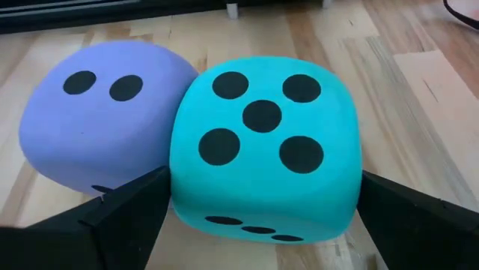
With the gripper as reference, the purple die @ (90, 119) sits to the left.
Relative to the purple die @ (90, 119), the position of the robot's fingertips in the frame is lower.
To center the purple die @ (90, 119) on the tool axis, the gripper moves 80 mm left and 23 mm up.
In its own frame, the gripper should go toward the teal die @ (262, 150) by 1 mm left and 17 mm up.
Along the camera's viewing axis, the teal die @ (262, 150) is 95 mm out.
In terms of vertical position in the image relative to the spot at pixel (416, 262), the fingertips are further up.
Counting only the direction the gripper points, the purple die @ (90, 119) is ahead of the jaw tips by 12 mm.
